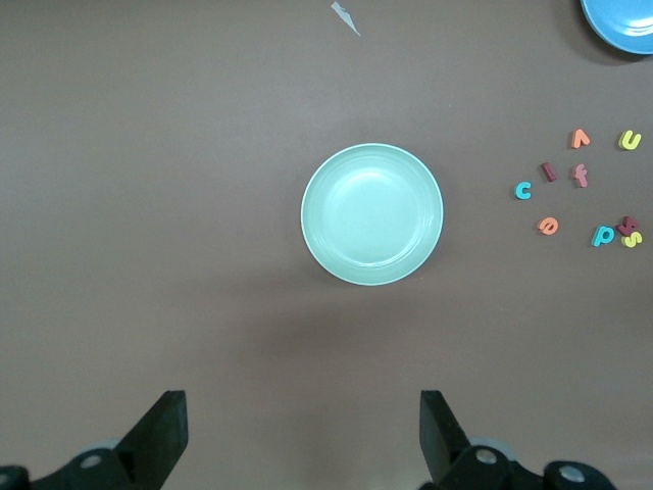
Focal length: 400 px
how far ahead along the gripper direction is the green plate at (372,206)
About 40.9 cm
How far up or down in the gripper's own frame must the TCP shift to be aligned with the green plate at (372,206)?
8.8 cm up
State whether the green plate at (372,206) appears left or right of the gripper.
Right
